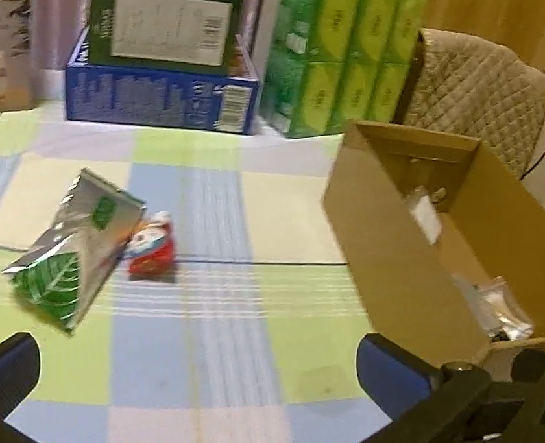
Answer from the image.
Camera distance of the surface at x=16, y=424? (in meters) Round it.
Approximately 0.31 metres.
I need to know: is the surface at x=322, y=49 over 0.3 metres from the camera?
yes
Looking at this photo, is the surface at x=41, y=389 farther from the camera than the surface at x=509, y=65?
no
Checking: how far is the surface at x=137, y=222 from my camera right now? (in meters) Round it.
Approximately 0.52 metres.
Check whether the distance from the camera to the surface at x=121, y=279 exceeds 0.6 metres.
no
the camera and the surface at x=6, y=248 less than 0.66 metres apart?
yes
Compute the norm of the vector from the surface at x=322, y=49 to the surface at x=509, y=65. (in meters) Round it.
That's roughly 0.51 metres.
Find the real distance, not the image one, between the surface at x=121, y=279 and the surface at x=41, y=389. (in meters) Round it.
The distance is about 0.15 metres.
